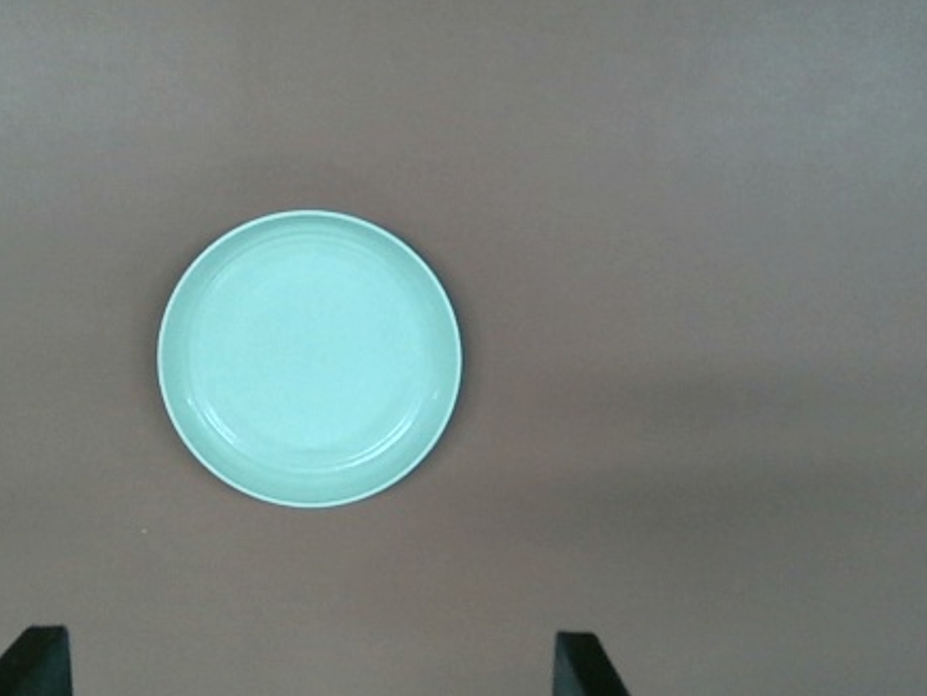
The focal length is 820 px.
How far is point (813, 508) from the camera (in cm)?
59.2
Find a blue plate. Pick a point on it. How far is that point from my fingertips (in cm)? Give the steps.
Where the fingertips would meet: pixel (320, 650), depth ~ 16.4 cm
Blue plate: pixel (310, 353), depth ~ 55.6 cm
Ahead = object depth - fingertip depth = 55.6 - 16.4 = 39.2 cm
Right of the fingertips ~ -3.2 cm
Down from the fingertips ~ -5.8 cm
Straight-line distance = sqrt(ahead**2 + right**2 + down**2) = sqrt(39.2**2 + (-3.2)**2 + (-5.8)**2) = 39.8 cm
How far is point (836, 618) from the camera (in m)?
0.609
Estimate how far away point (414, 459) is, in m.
0.555
